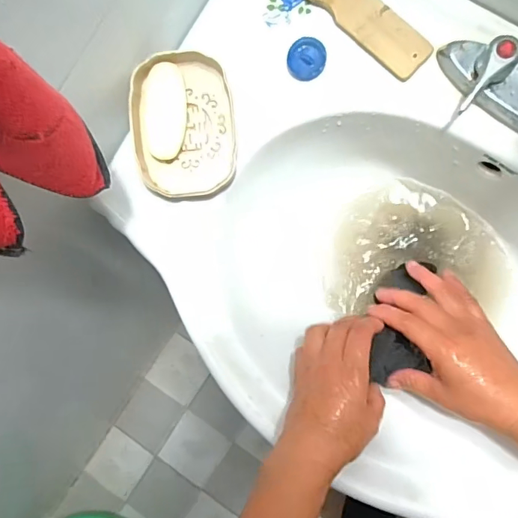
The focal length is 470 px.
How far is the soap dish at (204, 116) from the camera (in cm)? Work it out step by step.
Endpoints: (182, 50), (182, 199)
Real span ≈ 14.1 cm
Apparent span = 199 - 50 = 149 px
Distance = focal length · real span / apparent span = 470 · 14.1 / 149 = 44.5 cm
